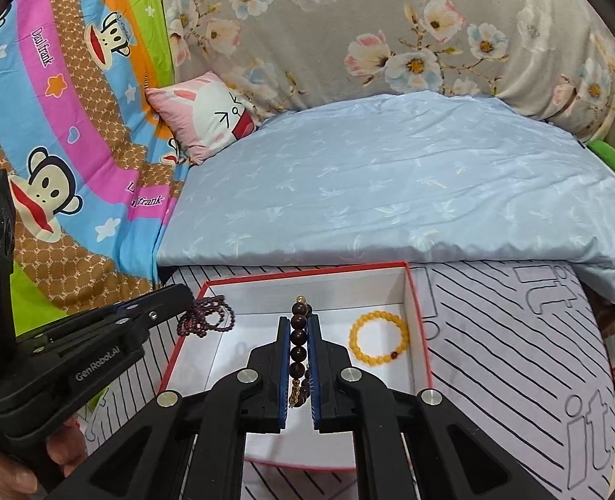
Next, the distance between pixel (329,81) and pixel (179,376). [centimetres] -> 102.8
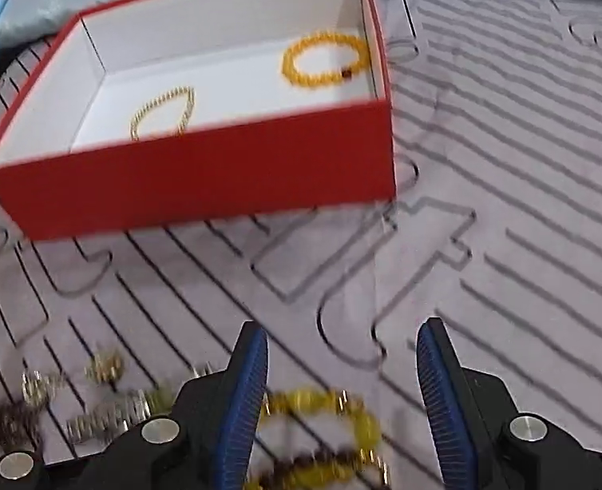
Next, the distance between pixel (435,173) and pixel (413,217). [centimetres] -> 3.3
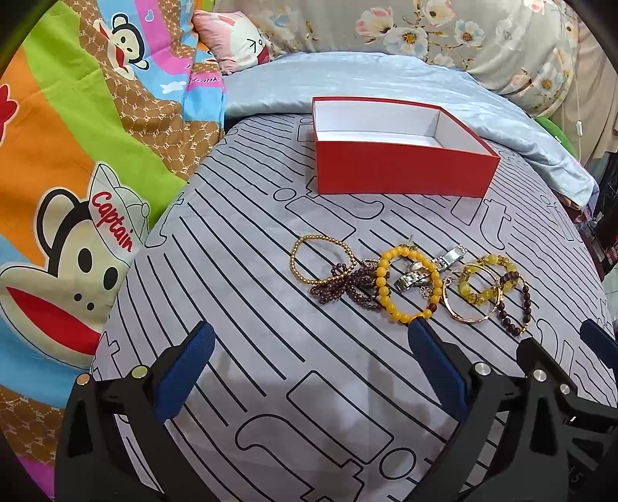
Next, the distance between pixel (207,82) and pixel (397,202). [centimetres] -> 55.7
